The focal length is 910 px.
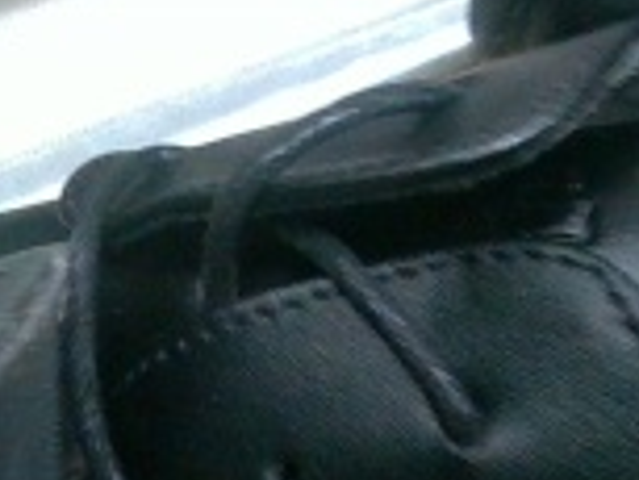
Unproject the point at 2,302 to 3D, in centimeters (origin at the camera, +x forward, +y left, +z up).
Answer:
(8.3, 3.0, -0.6)

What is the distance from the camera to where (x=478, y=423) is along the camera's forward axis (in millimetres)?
77

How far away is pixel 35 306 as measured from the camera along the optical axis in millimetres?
82

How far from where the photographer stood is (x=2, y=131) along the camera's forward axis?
0.229 m

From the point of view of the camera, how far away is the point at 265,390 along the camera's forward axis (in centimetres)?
8.1

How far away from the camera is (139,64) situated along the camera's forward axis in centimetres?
24.3

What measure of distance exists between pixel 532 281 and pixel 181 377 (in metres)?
0.033

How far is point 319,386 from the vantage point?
8.0 cm

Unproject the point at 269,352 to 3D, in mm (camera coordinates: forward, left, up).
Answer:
(82, 5, -10)

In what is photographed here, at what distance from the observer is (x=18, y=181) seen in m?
0.218

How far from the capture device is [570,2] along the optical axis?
0.167 metres

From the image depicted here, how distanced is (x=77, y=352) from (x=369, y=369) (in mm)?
28

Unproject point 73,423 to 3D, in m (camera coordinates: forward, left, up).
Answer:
(0.084, 0.023, -0.017)

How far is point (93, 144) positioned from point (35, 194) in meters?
0.020

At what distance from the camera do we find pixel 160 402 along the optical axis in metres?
0.083

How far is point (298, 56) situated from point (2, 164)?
81 millimetres
